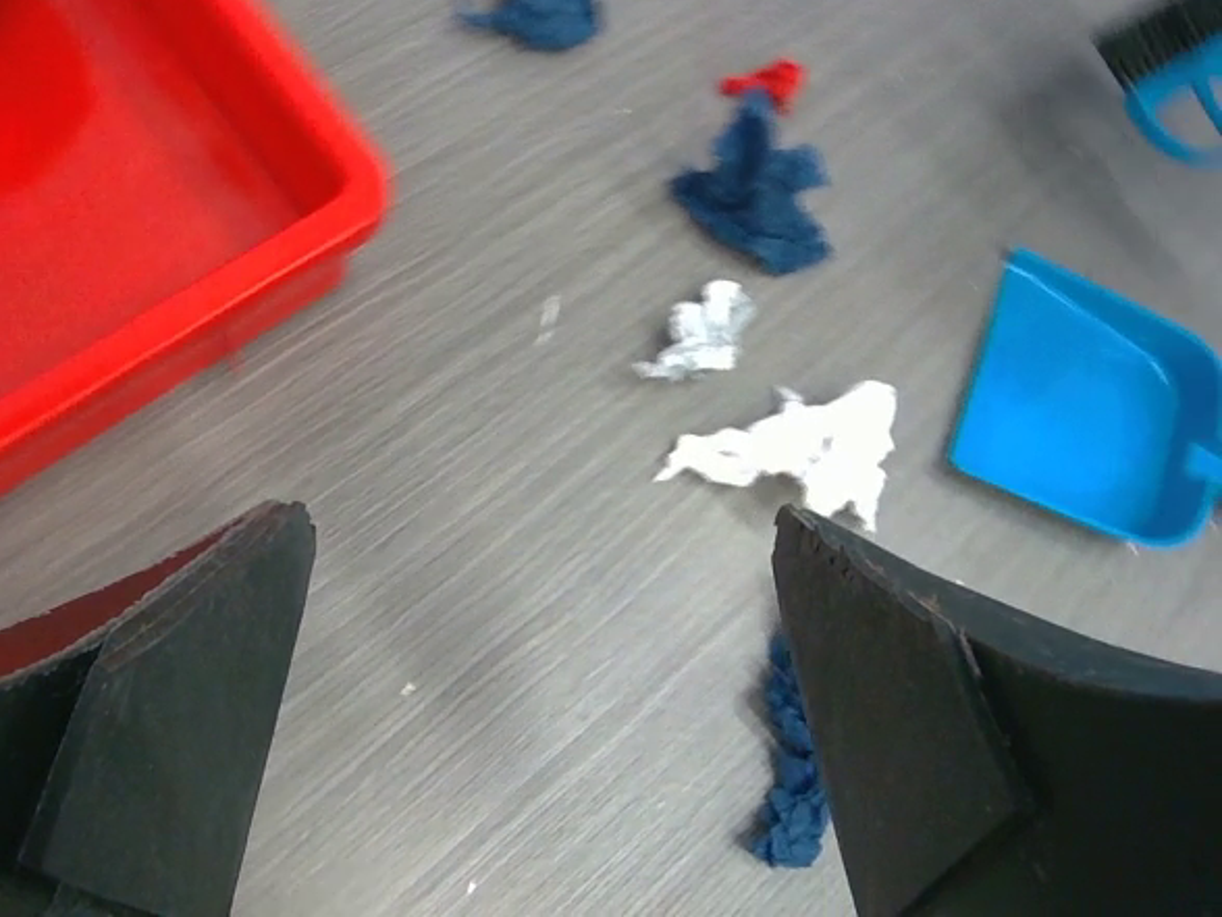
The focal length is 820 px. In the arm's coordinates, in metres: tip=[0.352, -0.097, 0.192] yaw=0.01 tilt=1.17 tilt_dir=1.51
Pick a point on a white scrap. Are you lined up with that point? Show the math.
White scrap: at (703, 329)
Spot straight below the gripper: (476, 597)
Offset right in the picture ~ 0.090 m
Offset up in the picture ~ 0.108 m
Picture right, in the arm's axes = (cos(yaw), sin(yaw)) = (cos(0.01), sin(0.01)) = (1.000, 0.010)
Picture up, in the arm's axes = (-sin(yaw), cos(yaw)) = (-0.010, 1.000)
Move = offset right * picture right + offset up * picture up = 0.090 * (1.000, 0.010) + 0.108 * (-0.010, 1.000) = (0.089, 0.109) m
Target = tip + move = (0.352, -0.097) + (0.089, 0.109) = (0.441, 0.012) m
Length of the move = sqrt(0.089**2 + 0.109**2) = 0.141 m
Lined up (within 0.02 m)? 0.141 >= 0.02, so no
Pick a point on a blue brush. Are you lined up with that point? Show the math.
Blue brush: at (1164, 59)
Spot straight below the gripper: (476, 597)
Offset right in the picture ~ 0.299 m
Offset up in the picture ~ 0.233 m
Picture right, in the arm's axes = (cos(yaw), sin(yaw)) = (cos(0.01), sin(0.01)) = (1.000, 0.010)
Picture up, in the arm's axes = (-sin(yaw), cos(yaw)) = (-0.010, 1.000)
Move = offset right * picture right + offset up * picture up = 0.299 * (1.000, 0.010) + 0.233 * (-0.010, 1.000) = (0.297, 0.236) m
Target = tip + move = (0.352, -0.097) + (0.297, 0.236) = (0.649, 0.139) m
Length of the move = sqrt(0.297**2 + 0.236**2) = 0.379 m
Lined up (within 0.02 m)? 0.379 >= 0.02, so no
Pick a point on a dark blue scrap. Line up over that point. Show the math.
Dark blue scrap: at (745, 204)
Spot straight below the gripper: (476, 597)
Offset right in the picture ~ 0.112 m
Offset up in the picture ~ 0.167 m
Picture right, in the arm's axes = (cos(yaw), sin(yaw)) = (cos(0.01), sin(0.01)) = (1.000, 0.010)
Picture up, in the arm's axes = (-sin(yaw), cos(yaw)) = (-0.010, 1.000)
Move = offset right * picture right + offset up * picture up = 0.112 * (1.000, 0.010) + 0.167 * (-0.010, 1.000) = (0.110, 0.168) m
Target = tip + move = (0.352, -0.097) + (0.110, 0.168) = (0.462, 0.071) m
Length of the move = sqrt(0.110**2 + 0.168**2) = 0.201 m
Lined up already (within 0.02 m)? 0.201 >= 0.02, so no
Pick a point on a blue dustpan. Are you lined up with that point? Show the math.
Blue dustpan: at (1090, 418)
Spot straight below the gripper: (476, 597)
Offset right in the picture ~ 0.291 m
Offset up in the picture ~ 0.084 m
Picture right, in the arm's axes = (cos(yaw), sin(yaw)) = (cos(0.01), sin(0.01)) = (1.000, 0.010)
Picture up, in the arm's axes = (-sin(yaw), cos(yaw)) = (-0.010, 1.000)
Move = offset right * picture right + offset up * picture up = 0.291 * (1.000, 0.010) + 0.084 * (-0.010, 1.000) = (0.290, 0.087) m
Target = tip + move = (0.352, -0.097) + (0.290, 0.087) = (0.642, -0.010) m
Length of the move = sqrt(0.290**2 + 0.087**2) = 0.303 m
Lined up (within 0.02 m)? 0.303 >= 0.02, so no
